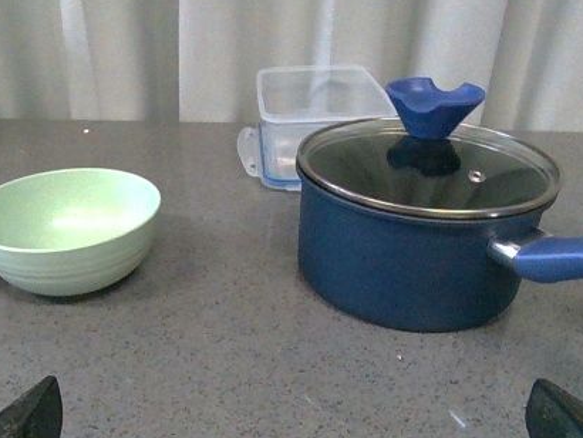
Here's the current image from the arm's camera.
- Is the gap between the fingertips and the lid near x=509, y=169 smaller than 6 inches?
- No
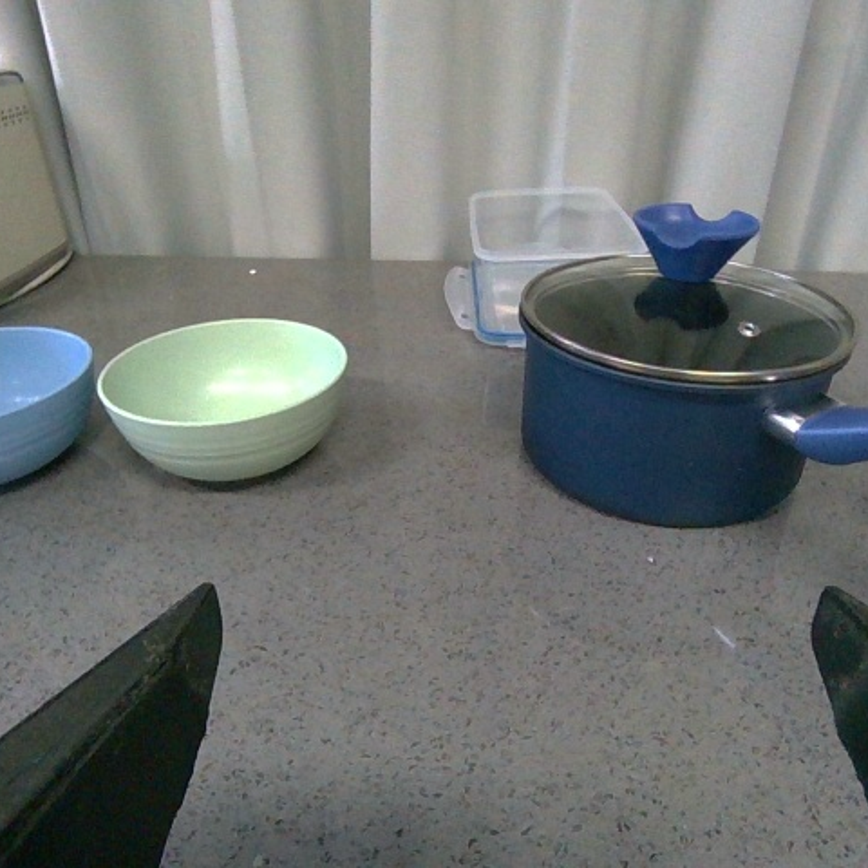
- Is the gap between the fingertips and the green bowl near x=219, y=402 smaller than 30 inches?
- Yes
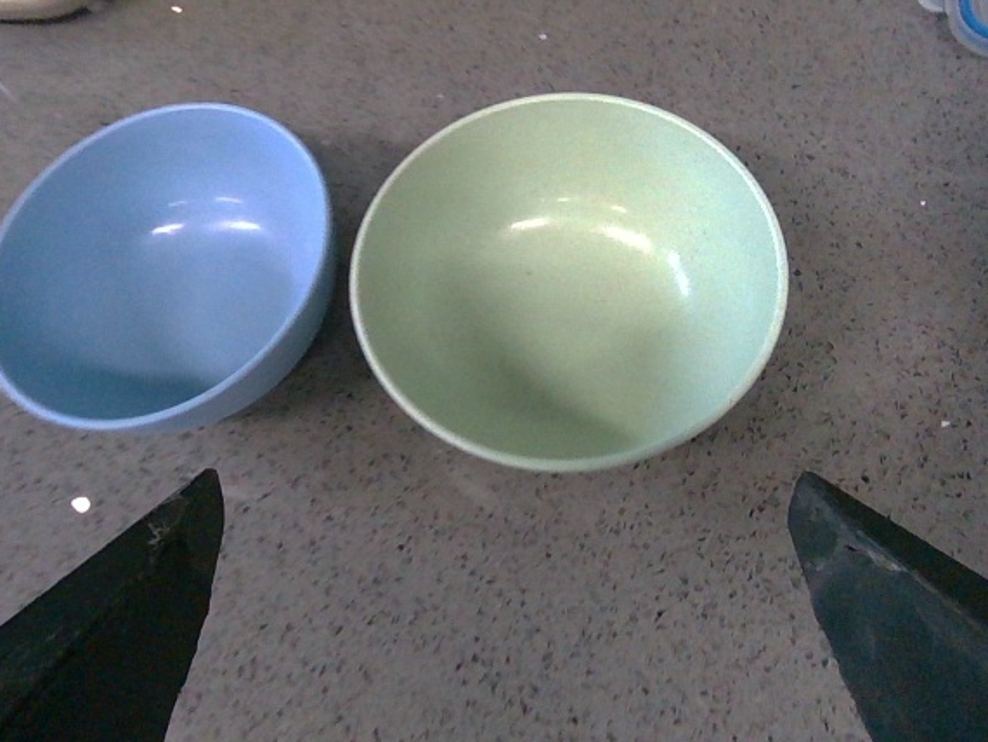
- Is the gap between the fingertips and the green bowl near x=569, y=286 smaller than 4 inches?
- No
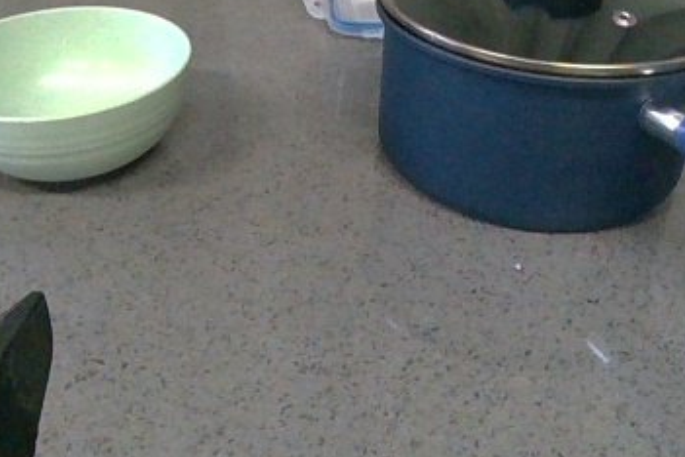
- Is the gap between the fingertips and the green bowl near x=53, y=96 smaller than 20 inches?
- Yes
